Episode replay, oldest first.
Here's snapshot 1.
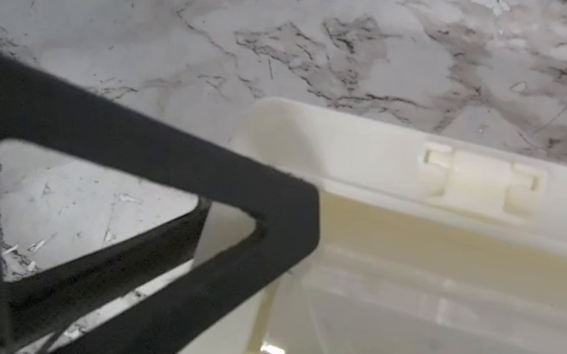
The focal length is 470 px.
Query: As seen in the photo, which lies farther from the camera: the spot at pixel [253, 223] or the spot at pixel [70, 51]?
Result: spot at pixel [70, 51]
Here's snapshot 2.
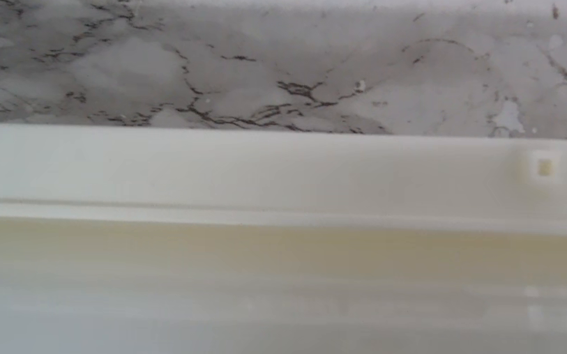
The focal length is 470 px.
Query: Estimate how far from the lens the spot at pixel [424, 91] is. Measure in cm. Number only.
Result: 17.8
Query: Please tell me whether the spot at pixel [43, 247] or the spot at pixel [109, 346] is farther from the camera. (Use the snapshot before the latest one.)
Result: spot at pixel [43, 247]
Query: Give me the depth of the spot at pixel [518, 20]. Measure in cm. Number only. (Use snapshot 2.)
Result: 17.5
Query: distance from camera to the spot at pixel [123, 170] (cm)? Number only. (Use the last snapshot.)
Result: 11.5
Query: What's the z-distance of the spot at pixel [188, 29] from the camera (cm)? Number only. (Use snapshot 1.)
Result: 23.5
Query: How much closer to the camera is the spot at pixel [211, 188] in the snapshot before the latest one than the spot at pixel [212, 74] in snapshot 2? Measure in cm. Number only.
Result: 10.5
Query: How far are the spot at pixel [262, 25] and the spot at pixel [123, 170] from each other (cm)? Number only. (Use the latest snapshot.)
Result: 10.3
